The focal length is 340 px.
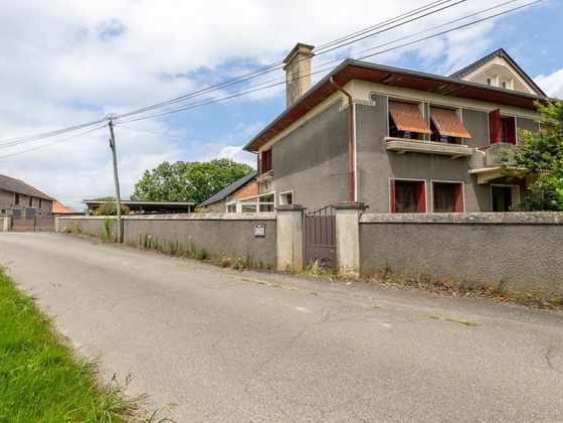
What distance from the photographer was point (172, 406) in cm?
251

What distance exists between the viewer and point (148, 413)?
243 cm

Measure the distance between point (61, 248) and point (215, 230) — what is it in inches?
284

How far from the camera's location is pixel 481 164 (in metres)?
11.4

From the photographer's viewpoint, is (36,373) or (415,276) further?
(415,276)

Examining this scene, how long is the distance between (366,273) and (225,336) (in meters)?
4.19

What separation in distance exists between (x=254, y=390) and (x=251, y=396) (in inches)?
3.5

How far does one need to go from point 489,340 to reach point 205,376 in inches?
123

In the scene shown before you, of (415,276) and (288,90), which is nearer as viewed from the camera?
(415,276)

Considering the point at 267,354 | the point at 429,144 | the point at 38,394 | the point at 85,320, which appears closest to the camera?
the point at 38,394

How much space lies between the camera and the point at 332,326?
14.1 ft

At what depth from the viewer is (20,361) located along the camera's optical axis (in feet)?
9.33

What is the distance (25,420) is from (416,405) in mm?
2698

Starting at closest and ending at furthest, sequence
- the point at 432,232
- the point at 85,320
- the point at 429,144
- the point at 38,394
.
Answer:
the point at 38,394 < the point at 85,320 < the point at 432,232 < the point at 429,144

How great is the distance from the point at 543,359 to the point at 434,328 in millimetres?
1070

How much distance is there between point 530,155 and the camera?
916 cm

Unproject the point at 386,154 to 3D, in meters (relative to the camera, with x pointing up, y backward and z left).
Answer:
(1.74, -10.47, -3.20)

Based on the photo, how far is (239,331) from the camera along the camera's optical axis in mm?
4089

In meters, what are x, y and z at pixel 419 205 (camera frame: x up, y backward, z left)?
(0.18, -11.14, -4.46)

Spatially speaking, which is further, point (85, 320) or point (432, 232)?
point (432, 232)

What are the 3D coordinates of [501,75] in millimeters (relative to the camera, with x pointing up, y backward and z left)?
(6492, -16553, -10429)

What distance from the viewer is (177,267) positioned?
29.1 feet

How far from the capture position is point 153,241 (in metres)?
13.1
